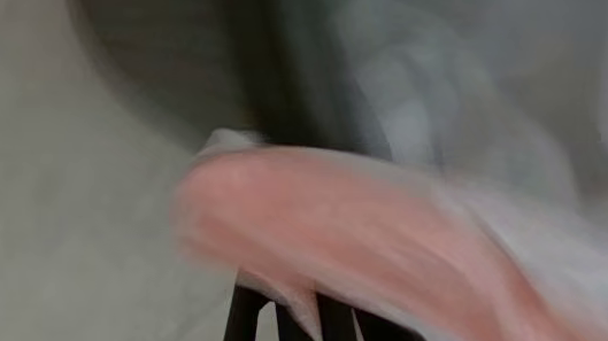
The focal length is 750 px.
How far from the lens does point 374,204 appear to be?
0.278 feet

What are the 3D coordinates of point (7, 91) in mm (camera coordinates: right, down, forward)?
(-143, -38, 355)

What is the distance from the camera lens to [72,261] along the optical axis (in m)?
0.385

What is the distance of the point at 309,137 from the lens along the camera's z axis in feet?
0.308

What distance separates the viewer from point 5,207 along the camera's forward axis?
1.189 feet

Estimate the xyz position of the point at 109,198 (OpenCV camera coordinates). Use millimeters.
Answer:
(-104, 15, 390)

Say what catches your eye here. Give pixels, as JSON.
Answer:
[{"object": "round black plastic bin", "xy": [152, 9]}]

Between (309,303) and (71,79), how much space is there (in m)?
0.311

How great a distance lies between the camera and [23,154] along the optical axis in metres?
0.364

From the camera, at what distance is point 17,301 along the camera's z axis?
1.223 feet

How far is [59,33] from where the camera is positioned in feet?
1.194

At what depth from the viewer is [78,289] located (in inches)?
15.30
